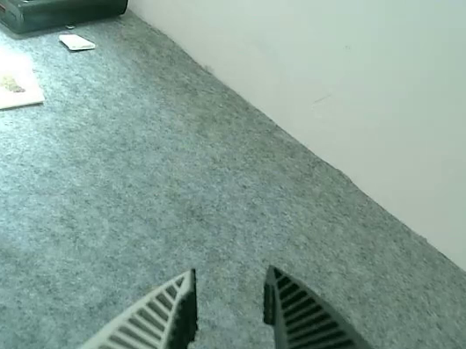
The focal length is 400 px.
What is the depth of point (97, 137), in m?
0.31
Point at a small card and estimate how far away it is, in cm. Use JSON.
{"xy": [76, 41], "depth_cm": 38.6}
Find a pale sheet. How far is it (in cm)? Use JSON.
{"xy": [5, 86], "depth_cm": 30.7}
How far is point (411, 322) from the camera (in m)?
0.33
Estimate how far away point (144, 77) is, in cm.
40.0
